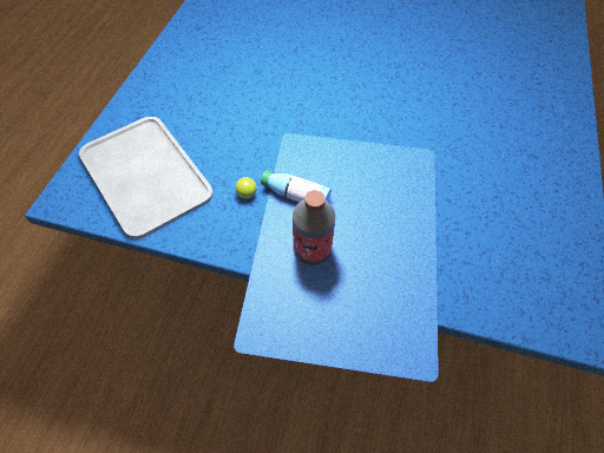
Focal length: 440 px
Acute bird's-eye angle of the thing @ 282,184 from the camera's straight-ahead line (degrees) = 67
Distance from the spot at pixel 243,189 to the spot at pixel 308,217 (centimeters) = 19.1
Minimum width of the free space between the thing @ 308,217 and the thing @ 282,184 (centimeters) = 3.9
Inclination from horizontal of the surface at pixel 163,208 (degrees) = 0
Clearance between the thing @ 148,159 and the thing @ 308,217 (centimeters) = 18.3
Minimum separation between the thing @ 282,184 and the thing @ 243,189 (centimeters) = 0.9
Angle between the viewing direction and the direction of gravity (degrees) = 32
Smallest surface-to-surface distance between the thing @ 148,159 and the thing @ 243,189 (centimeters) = 4.5
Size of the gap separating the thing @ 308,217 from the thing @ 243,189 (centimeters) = 11.7
